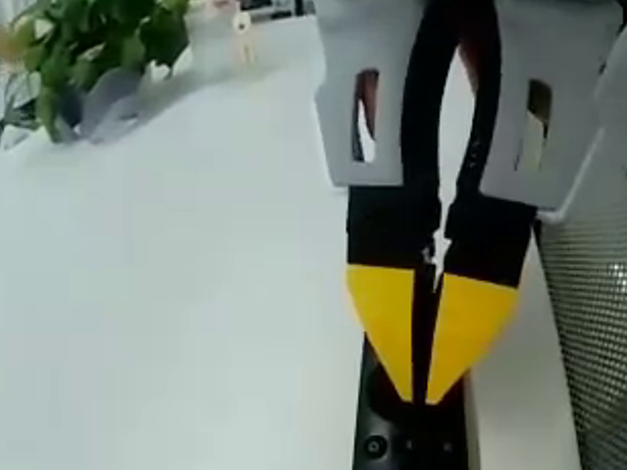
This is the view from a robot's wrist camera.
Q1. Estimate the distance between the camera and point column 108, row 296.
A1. 24.7 centimeters

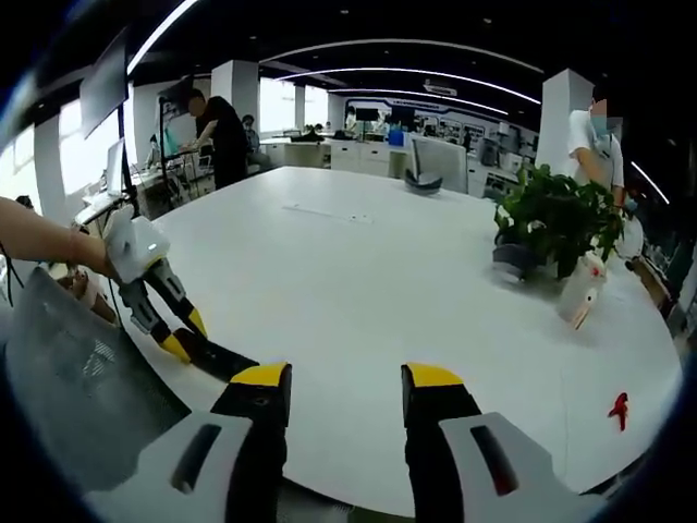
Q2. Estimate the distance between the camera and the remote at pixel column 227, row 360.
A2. 24.2 centimeters

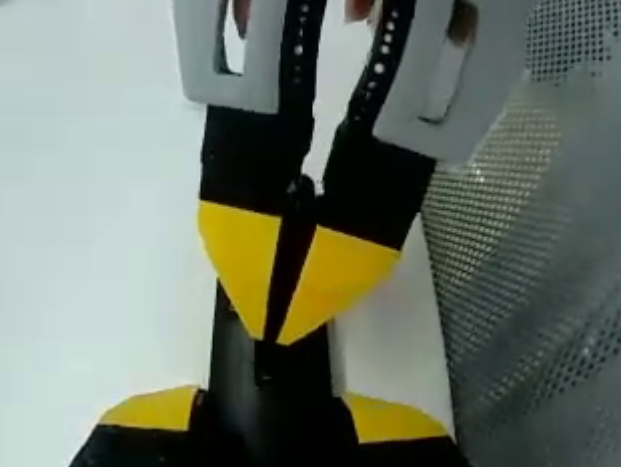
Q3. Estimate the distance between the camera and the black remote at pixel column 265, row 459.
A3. 10.2 centimeters

